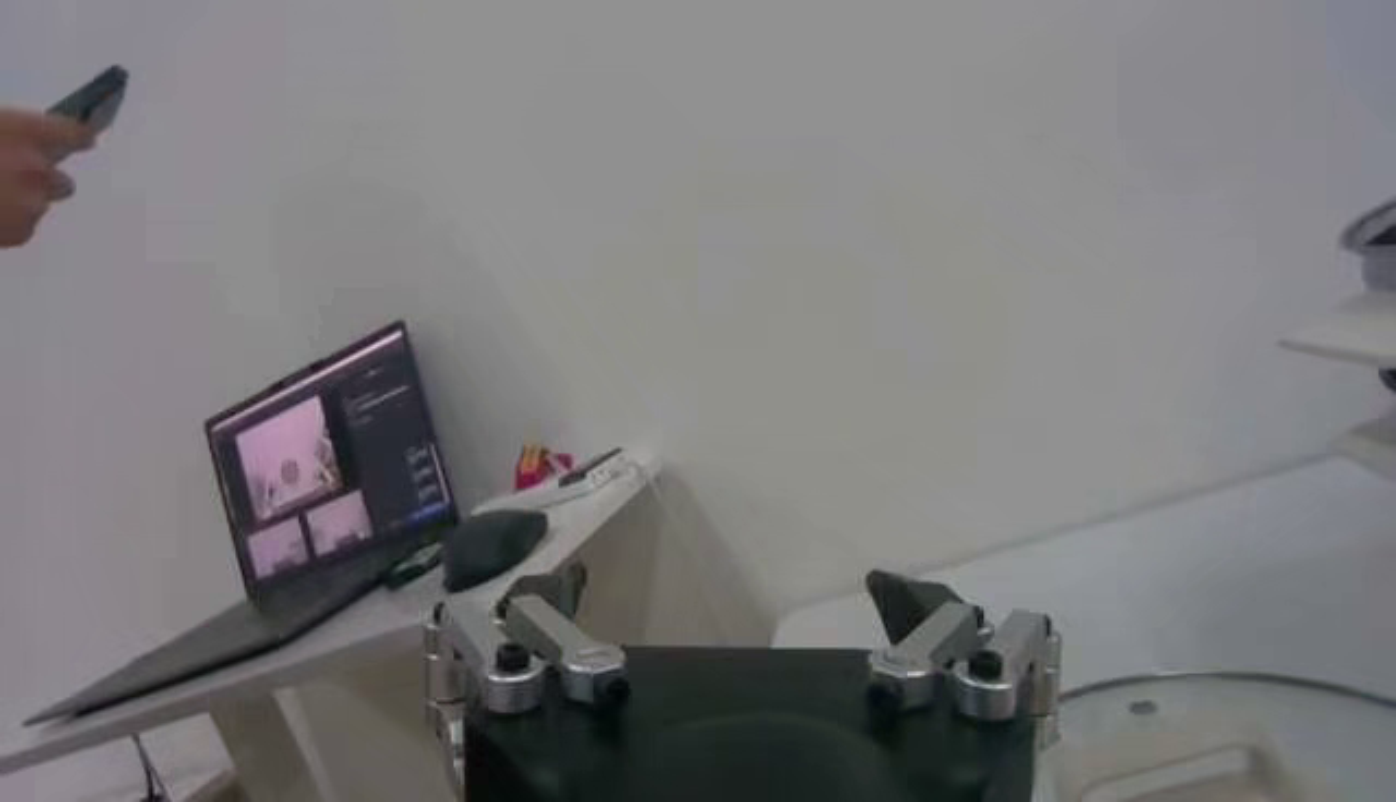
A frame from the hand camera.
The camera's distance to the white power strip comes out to 68.5 cm.
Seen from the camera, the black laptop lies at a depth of 85.2 cm.
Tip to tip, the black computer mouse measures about 8.3 cm.
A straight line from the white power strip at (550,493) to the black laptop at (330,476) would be 34.3 cm long.
